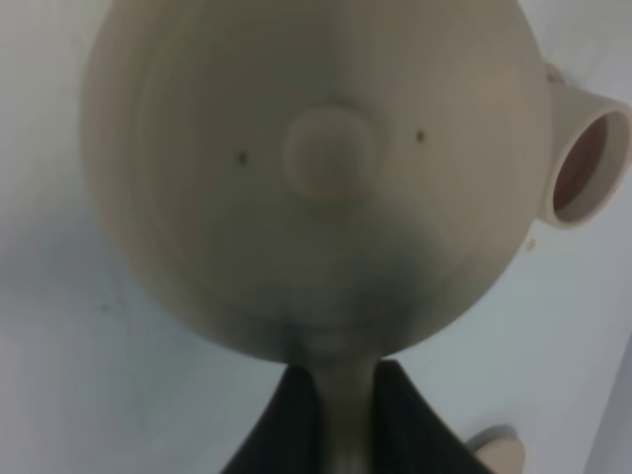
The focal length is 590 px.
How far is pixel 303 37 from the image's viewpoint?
15.0cm

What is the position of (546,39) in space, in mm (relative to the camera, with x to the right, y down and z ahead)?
(113, -98, 293)

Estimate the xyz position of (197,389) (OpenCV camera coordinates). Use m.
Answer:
(-0.047, 0.060, 0.241)

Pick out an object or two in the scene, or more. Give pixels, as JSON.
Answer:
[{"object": "brown teapot", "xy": [316, 168]}]

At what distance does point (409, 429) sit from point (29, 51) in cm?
13.7

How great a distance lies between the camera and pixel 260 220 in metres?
0.15

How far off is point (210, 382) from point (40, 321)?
3.03 inches

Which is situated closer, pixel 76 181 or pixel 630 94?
pixel 76 181

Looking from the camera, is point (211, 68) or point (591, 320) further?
point (591, 320)

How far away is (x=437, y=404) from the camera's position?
36.8 cm

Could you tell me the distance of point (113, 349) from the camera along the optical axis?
0.687 feet

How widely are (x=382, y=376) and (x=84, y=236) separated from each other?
0.12 meters

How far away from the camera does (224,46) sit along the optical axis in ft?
0.49

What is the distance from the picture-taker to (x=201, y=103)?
151mm

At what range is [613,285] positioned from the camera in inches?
18.68

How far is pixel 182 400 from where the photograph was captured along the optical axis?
0.781ft

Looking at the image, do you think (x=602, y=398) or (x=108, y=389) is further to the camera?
(x=602, y=398)
